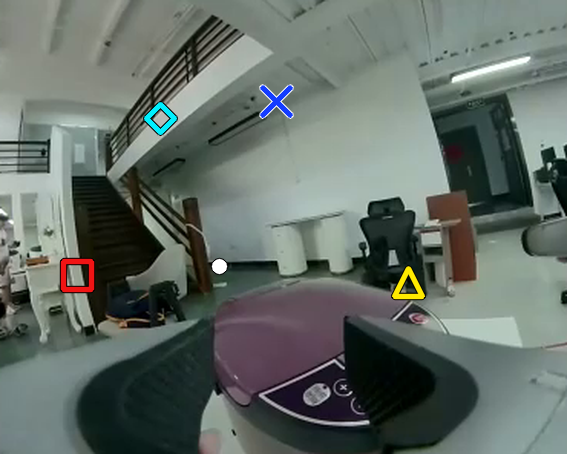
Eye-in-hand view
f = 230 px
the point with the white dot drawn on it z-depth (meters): 4.64
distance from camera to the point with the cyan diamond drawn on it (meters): 3.02
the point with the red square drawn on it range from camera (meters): 1.77
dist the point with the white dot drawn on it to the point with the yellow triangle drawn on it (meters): 3.48
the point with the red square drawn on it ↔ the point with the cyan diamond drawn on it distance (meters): 2.49
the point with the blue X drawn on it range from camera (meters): 3.22
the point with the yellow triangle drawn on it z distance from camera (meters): 2.57
